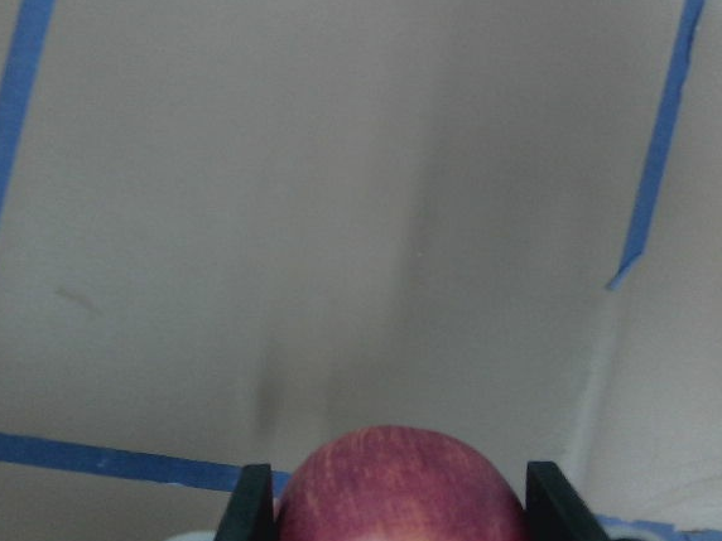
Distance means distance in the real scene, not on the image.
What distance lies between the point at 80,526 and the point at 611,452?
0.693 feet

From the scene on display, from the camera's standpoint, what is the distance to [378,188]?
0.223m

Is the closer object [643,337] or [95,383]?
[95,383]

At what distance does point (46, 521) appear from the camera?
0.644ft

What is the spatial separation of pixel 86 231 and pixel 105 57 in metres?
0.059

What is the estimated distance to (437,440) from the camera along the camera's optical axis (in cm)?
14.3

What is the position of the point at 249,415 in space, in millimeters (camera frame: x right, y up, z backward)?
(-41, -53, -213)

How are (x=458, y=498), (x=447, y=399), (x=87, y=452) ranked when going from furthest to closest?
(x=447, y=399), (x=87, y=452), (x=458, y=498)

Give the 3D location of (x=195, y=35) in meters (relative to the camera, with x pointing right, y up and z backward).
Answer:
(-0.058, 0.082, -0.205)

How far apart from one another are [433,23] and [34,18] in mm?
140

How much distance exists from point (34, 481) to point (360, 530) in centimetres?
13.5

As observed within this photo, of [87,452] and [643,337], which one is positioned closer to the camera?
[87,452]

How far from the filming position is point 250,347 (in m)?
0.212

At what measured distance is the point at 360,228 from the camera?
0.221 m

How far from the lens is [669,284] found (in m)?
0.256

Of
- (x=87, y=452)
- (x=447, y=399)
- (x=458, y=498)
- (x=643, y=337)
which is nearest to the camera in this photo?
(x=458, y=498)

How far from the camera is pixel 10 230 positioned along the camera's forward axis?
192 millimetres

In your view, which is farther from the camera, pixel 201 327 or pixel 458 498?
pixel 201 327

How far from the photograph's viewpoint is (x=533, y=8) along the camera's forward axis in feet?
0.775

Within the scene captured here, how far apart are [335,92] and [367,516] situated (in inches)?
5.98

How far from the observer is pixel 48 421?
0.196 m

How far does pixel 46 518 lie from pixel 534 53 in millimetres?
250

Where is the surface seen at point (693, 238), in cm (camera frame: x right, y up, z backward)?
(14.5, 1.4, -25.8)
